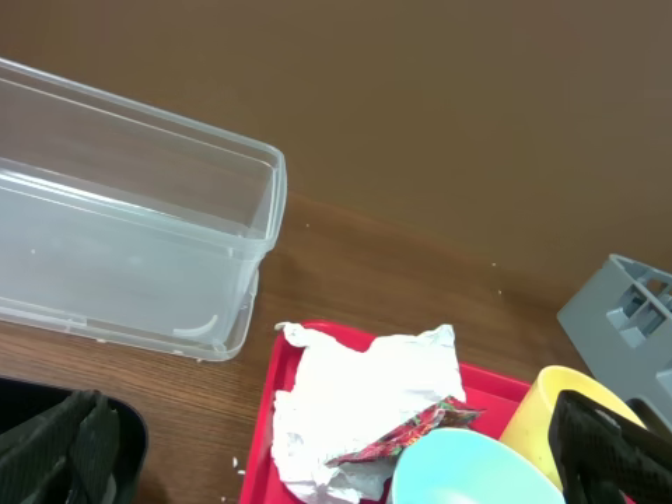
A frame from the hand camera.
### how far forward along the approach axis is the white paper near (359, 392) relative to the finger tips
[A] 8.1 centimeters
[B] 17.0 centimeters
[B]

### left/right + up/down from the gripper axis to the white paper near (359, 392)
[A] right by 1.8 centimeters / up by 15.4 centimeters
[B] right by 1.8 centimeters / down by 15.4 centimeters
[B]

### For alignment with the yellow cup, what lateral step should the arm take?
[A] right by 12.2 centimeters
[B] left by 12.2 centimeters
[A]

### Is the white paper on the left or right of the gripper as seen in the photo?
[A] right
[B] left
[A]

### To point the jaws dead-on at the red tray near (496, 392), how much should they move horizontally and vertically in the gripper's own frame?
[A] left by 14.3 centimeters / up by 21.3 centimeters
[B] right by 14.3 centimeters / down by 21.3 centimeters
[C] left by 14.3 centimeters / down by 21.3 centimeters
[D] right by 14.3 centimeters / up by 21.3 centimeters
[B]

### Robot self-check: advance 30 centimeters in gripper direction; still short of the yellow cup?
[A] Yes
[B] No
[B]

